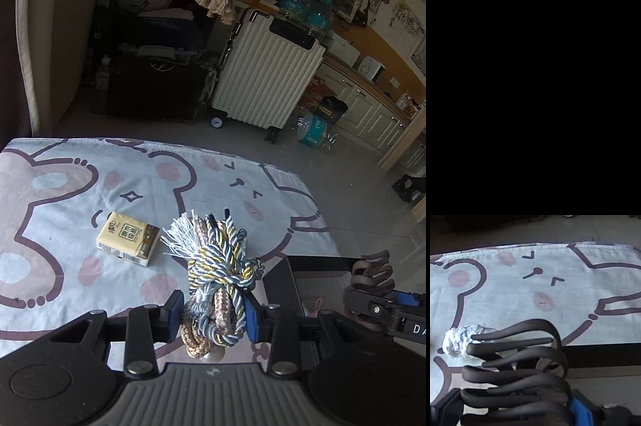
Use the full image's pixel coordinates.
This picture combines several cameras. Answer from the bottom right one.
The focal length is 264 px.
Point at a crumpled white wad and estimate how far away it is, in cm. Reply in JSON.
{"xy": [459, 341], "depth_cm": 33.5}
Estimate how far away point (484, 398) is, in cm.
12.0
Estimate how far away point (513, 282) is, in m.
0.456
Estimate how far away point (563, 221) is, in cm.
90.8
